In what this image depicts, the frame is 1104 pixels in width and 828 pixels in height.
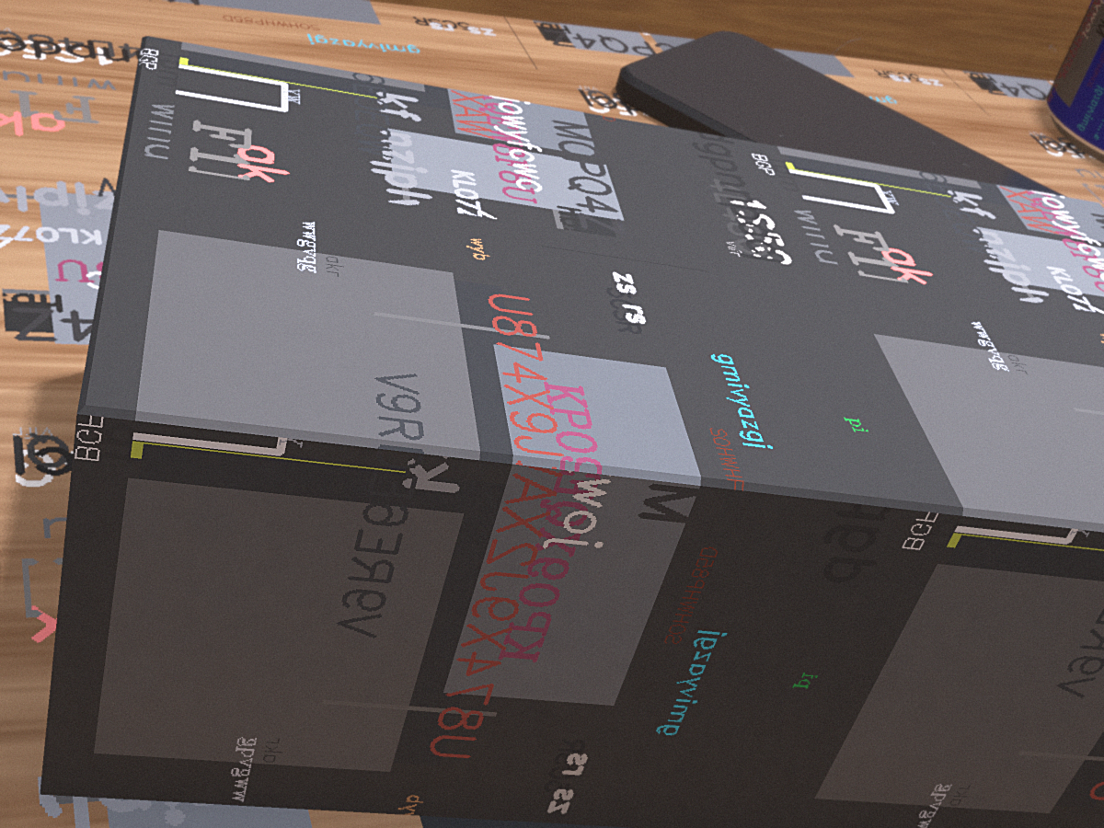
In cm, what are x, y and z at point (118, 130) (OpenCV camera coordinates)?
(-10.1, -6.6, 36.7)

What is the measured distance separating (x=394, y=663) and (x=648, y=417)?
4.7cm

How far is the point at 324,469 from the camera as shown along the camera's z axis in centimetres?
18.7

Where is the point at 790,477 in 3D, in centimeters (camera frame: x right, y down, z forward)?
(3.0, 0.8, 20.1)

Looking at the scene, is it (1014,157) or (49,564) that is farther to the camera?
(1014,157)

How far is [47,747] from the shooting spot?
0.687 ft

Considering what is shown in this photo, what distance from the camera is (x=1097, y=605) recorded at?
0.721 ft

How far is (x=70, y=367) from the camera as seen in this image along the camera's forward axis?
0.292 meters

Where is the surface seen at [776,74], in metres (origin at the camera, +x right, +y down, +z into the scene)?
(0.068, -0.103, 0.476)

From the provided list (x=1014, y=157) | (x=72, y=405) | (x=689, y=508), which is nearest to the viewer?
(x=689, y=508)

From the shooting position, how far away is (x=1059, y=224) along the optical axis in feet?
0.945

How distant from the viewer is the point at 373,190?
23.4 cm

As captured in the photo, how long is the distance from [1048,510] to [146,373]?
0.118 meters

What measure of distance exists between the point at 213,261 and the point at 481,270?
0.038m

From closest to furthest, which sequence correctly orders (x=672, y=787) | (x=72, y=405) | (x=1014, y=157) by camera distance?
(x=672, y=787) < (x=72, y=405) < (x=1014, y=157)

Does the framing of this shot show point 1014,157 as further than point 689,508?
Yes

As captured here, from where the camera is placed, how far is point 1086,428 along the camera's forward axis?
0.757ft

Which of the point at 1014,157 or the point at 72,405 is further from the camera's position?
the point at 1014,157

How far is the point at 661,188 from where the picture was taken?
0.259 meters

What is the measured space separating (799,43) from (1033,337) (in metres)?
0.339

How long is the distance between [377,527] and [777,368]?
0.064 metres

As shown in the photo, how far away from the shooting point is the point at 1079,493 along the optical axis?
21.6 cm

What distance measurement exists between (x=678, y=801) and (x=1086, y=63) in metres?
0.353
